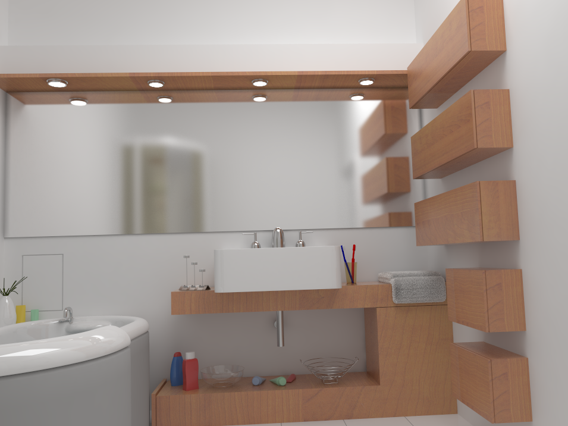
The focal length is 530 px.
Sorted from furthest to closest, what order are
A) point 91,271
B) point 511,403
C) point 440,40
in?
point 91,271 > point 440,40 > point 511,403

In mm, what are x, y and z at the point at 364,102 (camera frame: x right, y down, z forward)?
(509, -699, 3335)

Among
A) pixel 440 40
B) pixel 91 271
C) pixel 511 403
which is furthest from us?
pixel 91 271

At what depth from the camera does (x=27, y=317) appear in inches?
123

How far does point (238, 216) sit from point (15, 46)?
165 centimetres

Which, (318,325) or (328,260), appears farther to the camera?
(318,325)

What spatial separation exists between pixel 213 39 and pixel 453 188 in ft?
5.70

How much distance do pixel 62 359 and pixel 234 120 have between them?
2.05 m

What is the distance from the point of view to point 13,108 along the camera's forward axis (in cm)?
322

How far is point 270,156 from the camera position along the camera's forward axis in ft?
10.7

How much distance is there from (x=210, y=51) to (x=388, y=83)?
1103mm

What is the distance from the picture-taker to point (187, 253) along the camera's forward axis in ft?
10.5

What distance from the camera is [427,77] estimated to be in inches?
107

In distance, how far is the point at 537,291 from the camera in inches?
78.5

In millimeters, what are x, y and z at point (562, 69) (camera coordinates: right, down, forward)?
(956, -492, 1795)

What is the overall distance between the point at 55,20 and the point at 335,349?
2667 millimetres

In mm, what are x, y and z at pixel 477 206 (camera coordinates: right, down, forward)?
(786, -25, 2137)

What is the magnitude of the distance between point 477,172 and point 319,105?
1.18 m

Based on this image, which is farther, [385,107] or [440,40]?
[385,107]

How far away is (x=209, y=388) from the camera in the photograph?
2911mm

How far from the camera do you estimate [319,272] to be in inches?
106

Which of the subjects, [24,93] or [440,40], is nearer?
[440,40]

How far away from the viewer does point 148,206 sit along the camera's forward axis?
10.5 ft
